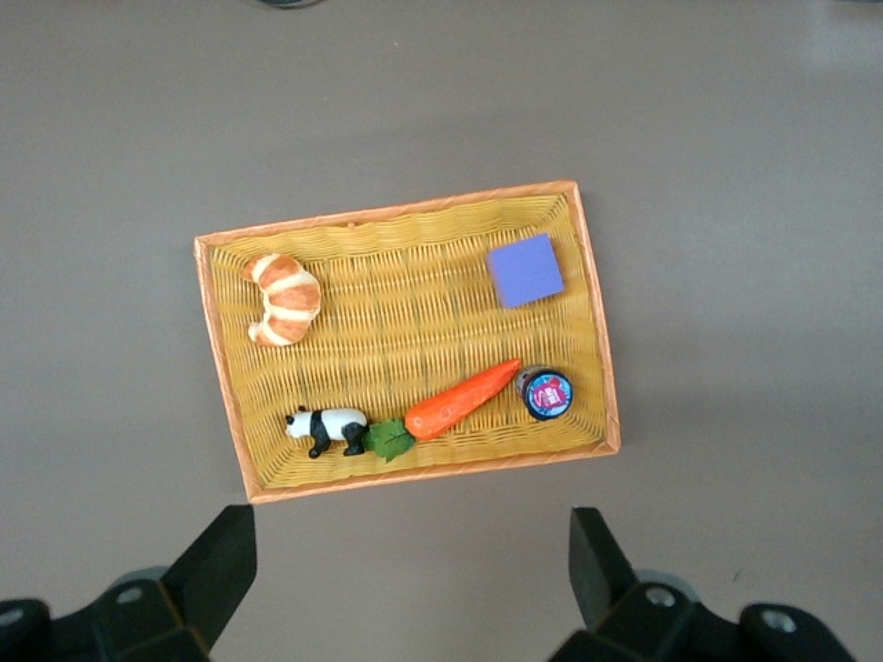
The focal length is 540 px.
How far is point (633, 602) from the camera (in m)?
0.105
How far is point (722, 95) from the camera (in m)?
0.587
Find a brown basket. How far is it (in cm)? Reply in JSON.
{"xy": [411, 320], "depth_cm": 60.2}
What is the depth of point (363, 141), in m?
0.596
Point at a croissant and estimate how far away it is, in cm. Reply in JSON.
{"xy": [293, 295], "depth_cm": 55.5}
